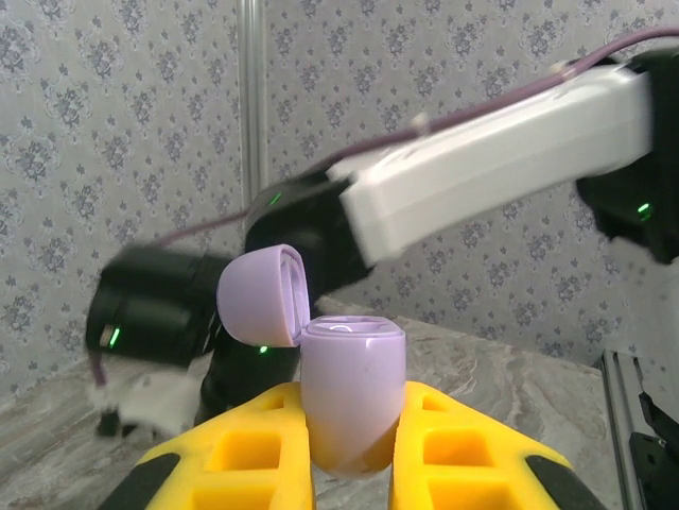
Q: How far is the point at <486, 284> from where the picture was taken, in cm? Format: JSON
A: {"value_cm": 78}
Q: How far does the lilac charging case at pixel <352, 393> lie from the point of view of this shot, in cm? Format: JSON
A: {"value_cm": 7}
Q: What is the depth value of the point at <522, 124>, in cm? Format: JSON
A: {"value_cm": 23}
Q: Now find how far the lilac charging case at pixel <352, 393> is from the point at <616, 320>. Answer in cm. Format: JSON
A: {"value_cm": 78}
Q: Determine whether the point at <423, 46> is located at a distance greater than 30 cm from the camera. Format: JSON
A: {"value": true}
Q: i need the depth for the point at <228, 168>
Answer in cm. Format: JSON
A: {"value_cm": 87}
